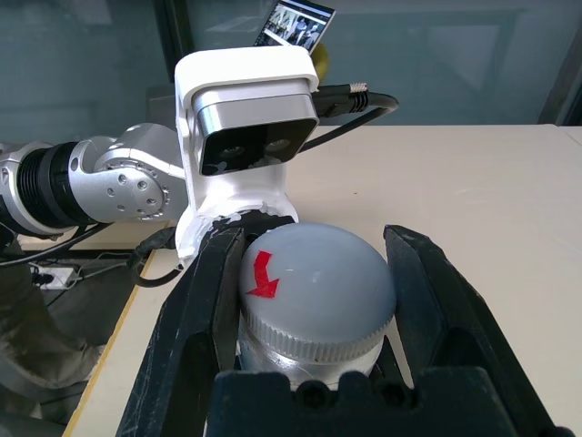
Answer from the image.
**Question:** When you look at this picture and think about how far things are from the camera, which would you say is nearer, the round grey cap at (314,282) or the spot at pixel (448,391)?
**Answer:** spot at pixel (448,391)

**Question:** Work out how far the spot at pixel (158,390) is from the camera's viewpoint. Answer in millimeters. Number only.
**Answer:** 64

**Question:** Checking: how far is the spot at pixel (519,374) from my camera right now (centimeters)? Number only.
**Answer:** 6.7

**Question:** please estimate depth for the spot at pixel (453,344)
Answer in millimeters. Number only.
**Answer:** 78

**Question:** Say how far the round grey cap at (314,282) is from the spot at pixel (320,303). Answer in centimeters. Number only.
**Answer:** 0.7

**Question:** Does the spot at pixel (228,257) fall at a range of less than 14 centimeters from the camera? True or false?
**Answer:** True.

